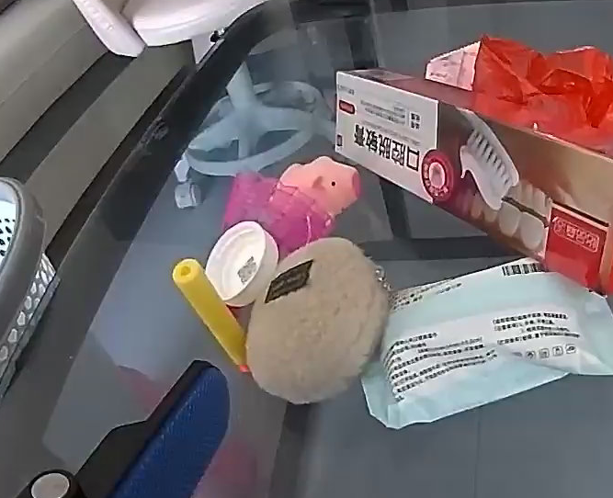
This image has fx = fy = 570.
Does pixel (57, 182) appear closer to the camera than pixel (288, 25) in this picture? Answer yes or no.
No.
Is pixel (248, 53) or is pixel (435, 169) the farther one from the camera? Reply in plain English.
I'd go with pixel (248, 53).
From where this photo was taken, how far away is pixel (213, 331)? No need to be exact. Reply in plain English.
That's 244 mm.
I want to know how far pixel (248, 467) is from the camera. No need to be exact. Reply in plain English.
Looks like 243 mm.
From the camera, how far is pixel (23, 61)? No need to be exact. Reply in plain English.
The depth is 836 mm.
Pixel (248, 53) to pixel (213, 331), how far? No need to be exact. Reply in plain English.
Around 405 mm, point to point.
